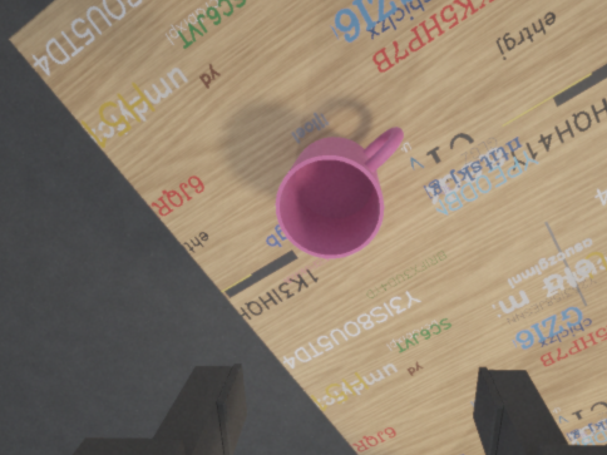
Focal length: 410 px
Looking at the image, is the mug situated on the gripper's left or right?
left
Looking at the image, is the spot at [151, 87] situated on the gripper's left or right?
left
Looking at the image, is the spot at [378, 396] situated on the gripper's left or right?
right
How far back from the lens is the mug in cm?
38.7
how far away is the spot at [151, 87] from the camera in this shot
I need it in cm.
35.6
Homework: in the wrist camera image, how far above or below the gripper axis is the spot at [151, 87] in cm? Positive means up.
+8.2
